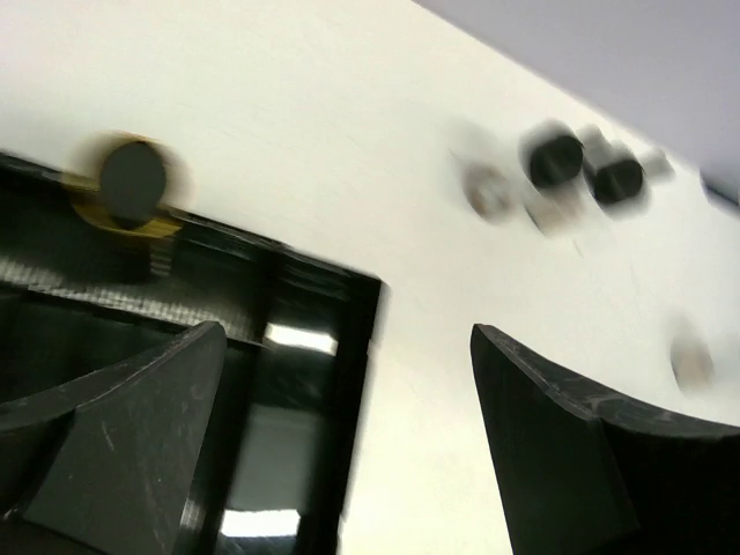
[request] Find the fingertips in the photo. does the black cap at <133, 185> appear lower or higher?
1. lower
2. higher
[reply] 2
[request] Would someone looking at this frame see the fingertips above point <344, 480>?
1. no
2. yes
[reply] 2
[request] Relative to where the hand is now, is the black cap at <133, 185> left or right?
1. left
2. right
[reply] 1
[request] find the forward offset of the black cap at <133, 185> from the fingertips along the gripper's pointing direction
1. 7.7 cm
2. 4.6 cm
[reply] 1
